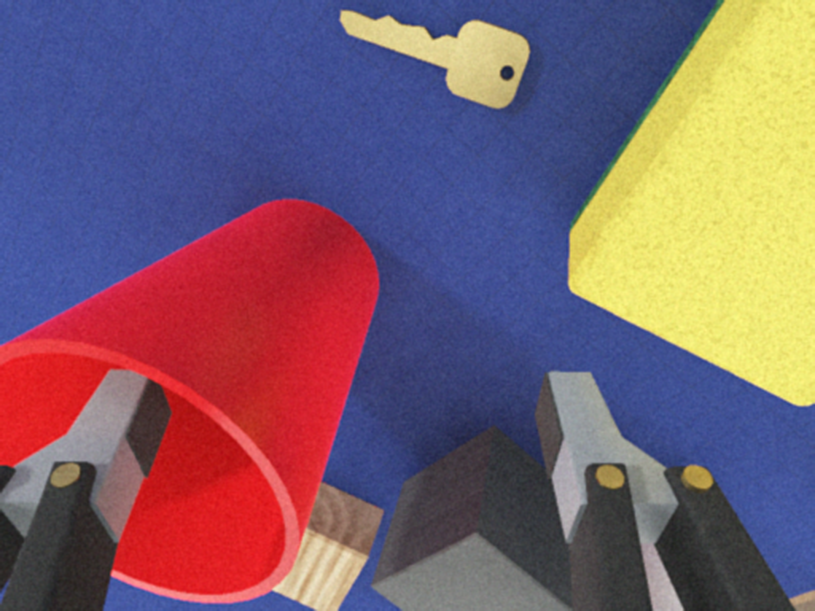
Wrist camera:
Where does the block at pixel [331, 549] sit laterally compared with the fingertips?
left by 20 millimetres
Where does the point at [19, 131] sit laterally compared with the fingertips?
left by 125 millimetres
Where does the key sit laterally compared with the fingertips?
right by 26 millimetres
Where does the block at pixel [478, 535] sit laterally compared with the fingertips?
right by 34 millimetres
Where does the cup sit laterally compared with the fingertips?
left by 23 millimetres
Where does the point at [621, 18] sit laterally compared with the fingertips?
right by 66 millimetres
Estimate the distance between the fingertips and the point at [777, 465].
166 millimetres
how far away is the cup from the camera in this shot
119 millimetres
